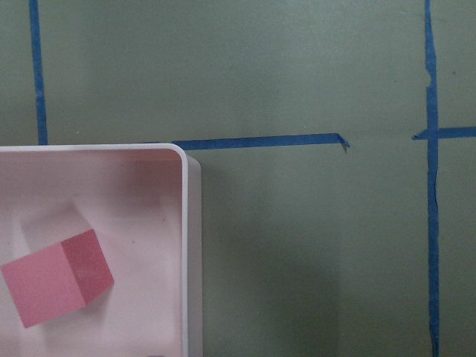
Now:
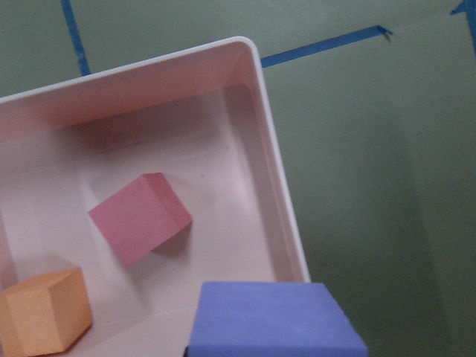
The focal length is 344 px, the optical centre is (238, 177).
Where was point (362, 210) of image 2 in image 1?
[283, 312]
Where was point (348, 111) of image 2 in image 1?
[290, 212]
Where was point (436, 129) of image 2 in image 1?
[372, 250]
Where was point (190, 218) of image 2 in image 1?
[110, 281]
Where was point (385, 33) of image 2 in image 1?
[343, 143]
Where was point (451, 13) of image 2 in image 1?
[412, 138]
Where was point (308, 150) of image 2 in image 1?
[242, 241]
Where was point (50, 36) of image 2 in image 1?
[12, 67]
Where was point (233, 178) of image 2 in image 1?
[163, 251]
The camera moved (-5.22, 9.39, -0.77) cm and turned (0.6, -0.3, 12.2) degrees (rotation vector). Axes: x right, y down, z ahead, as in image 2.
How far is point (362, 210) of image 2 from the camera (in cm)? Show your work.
Same point in image 1: (283, 312)
Lens distortion: small
Corrected for the turn = (283, 312) rotated by (-0.6, 0.3, -12.2) degrees = (313, 303)
Parallax in y = 303 − 210 = 93 px
Pixels from centre = 303 − 177 = 126 px
Depth = (focal length × move down − pixels from centre × move ahead) / parallax = (344 × 9.39 − 126 × (-0.77)) / 93 = (3230.16 − (-97.02)) / 93 = 3327.18 / 93 = 35.8 cm
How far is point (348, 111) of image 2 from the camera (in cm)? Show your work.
Same point in image 1: (290, 212)
Lens distortion: small
Corrected for the turn = (290, 212) rotated by (-0.6, 0.3, -12.2) degrees = (298, 204)
Parallax in y = 204 − 111 = 93 px
Pixels from centre = 204 − 177 = 27 px
Depth = (focal length × move down − pixels from centre × move ahead) / parallax = (344 × 9.39 − 27 × (-0.77)) / 93 = (3230.16 − (-20.79)) / 93 = 3250.95 / 93 = 35.0 cm
